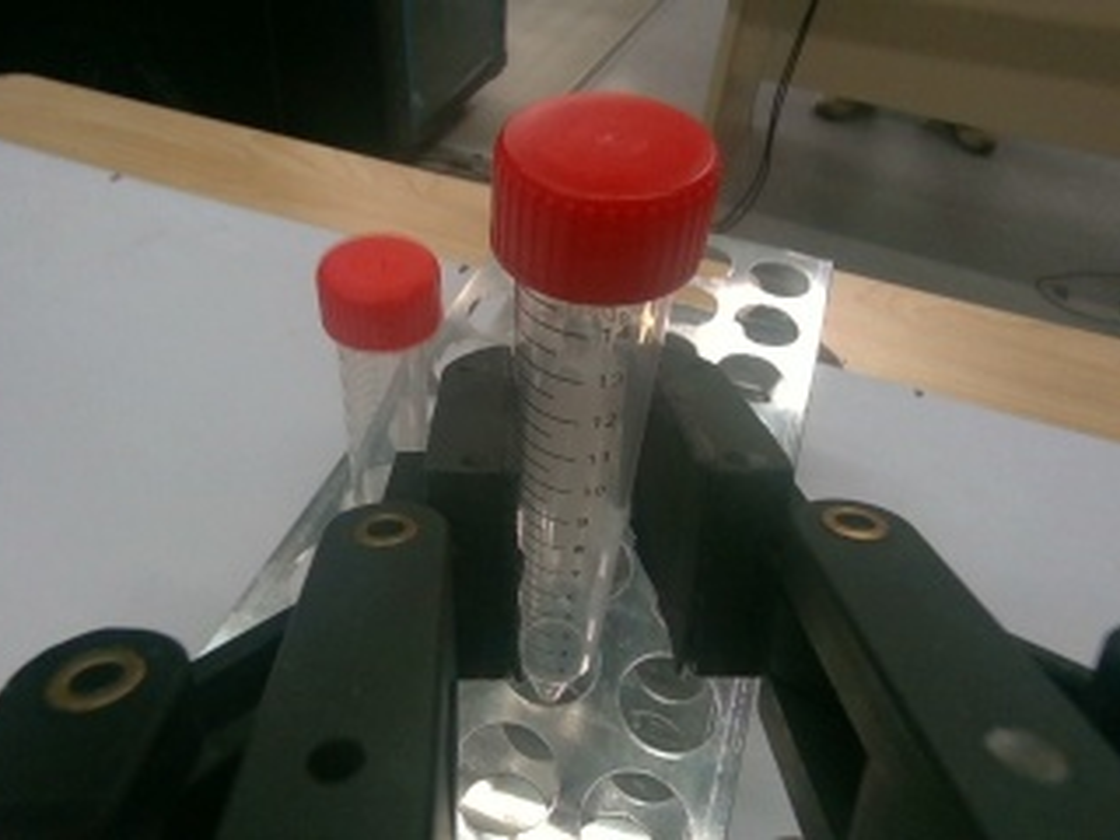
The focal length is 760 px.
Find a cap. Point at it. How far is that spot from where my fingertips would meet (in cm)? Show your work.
Where the fingertips would meet: at (580, 464), depth ≈ 11.2 cm
Cap: at (607, 169), depth ≈ 6.3 cm
Ahead = object depth - fingertip depth = 6.3 - 11.2 = -4.9 cm
Right of the fingertips ≈ -0.2 cm
Down from the fingertips ≈ -2.7 cm
Straight-line distance = sqrt(ahead^2 + right^2 + down^2) = sqrt((-4.9)^2 + (-0.2)^2 + (-2.7)^2) = 5.6 cm
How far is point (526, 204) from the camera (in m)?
0.064
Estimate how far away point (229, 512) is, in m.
0.255
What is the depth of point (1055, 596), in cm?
24.5
